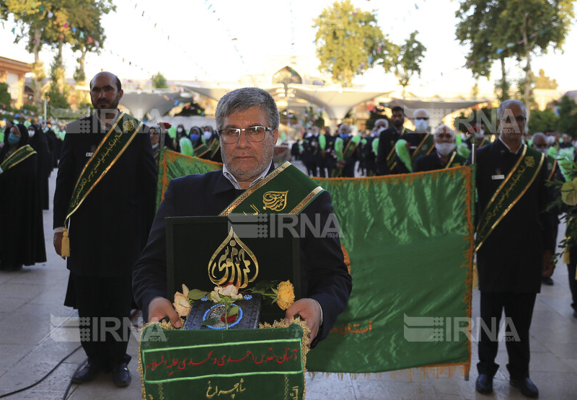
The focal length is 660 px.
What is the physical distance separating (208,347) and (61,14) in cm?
4360

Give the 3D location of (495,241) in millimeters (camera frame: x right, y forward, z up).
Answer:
(1469, 4732, -296)

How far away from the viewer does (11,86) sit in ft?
195

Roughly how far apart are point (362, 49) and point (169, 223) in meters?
51.9

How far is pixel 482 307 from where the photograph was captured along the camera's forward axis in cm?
483

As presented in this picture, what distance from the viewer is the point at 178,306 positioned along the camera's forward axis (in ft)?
6.84

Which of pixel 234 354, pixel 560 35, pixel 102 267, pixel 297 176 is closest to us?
pixel 234 354

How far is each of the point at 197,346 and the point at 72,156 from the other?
3.12 m

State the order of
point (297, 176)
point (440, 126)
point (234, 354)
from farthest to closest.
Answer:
point (440, 126) > point (297, 176) > point (234, 354)

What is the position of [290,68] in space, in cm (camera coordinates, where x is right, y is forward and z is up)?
(16, 6097, 1219)

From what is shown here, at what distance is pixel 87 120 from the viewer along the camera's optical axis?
4730 mm

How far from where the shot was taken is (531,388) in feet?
15.1

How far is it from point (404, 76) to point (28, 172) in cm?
4696

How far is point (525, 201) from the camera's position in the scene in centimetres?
474

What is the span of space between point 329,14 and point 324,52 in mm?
3138

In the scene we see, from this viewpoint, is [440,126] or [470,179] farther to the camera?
[440,126]

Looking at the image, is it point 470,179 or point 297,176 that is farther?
point 470,179

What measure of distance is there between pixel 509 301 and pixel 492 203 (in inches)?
27.9

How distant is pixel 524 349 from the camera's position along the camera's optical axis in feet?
15.3

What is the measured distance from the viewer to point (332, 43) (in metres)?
53.7

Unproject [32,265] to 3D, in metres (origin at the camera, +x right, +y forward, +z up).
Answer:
(-3.44, 8.87, -0.88)

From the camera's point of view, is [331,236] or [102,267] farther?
[102,267]

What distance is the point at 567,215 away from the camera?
4.71 meters
